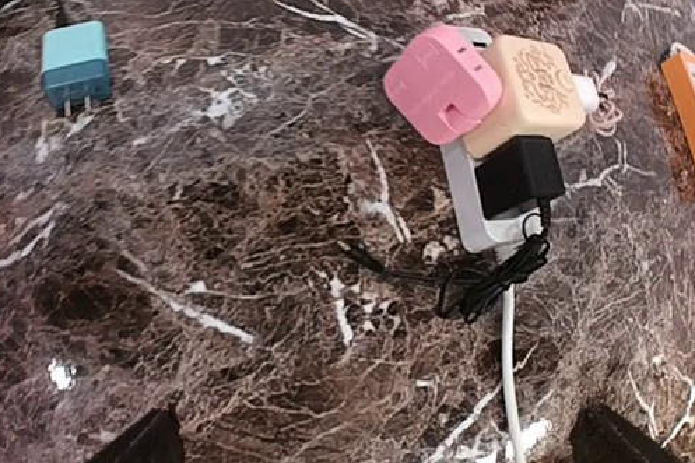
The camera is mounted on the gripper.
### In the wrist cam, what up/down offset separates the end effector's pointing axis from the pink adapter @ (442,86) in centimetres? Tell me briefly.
Around 3.3 centimeters up, I think.

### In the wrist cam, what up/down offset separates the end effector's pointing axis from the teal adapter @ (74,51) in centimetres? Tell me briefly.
Around 6.3 centimeters up, I think.

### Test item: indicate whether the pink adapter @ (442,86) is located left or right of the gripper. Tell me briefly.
The pink adapter @ (442,86)? right.

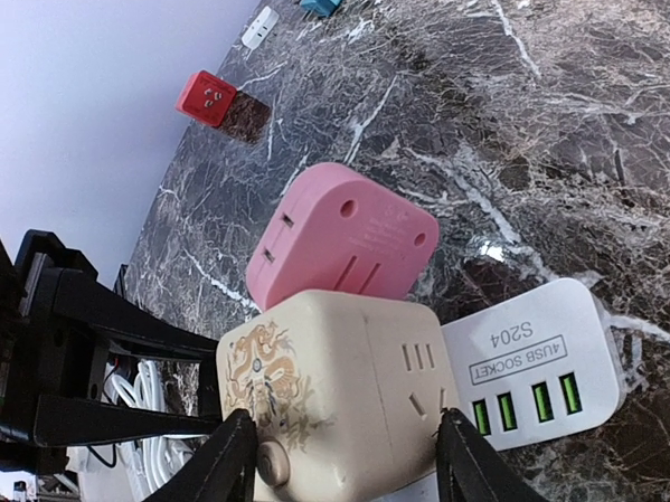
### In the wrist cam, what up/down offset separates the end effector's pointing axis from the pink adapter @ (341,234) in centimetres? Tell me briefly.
Around 3.4 centimeters up, I think.

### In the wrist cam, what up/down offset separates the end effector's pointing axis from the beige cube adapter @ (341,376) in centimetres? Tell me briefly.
Around 2.1 centimeters up, I think.

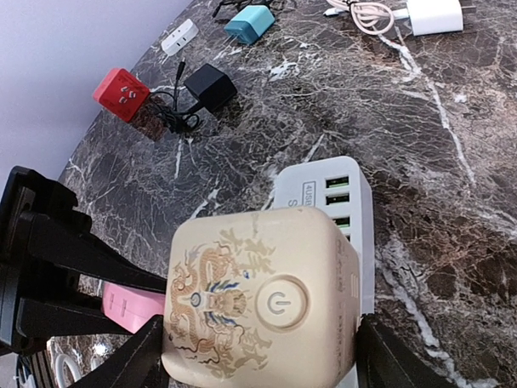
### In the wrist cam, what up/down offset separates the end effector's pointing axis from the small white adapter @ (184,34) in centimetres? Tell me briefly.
Around 12.5 centimeters up, I think.

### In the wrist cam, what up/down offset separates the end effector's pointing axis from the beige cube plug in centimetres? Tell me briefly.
Around 2.6 centimeters up, I think.

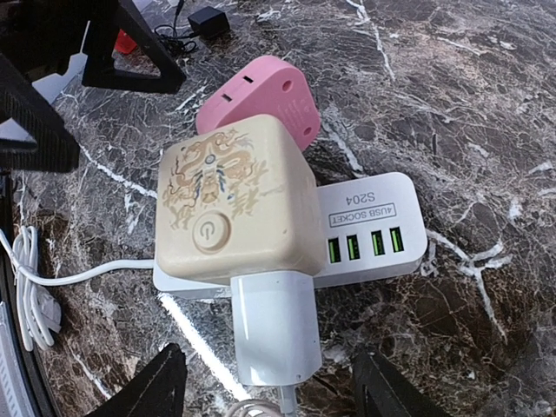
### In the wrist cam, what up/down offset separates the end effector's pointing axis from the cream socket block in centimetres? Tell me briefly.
Around 4.5 centimeters up, I think.

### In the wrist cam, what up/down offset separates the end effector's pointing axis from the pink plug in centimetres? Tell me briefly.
Around 8.2 centimeters up, I think.

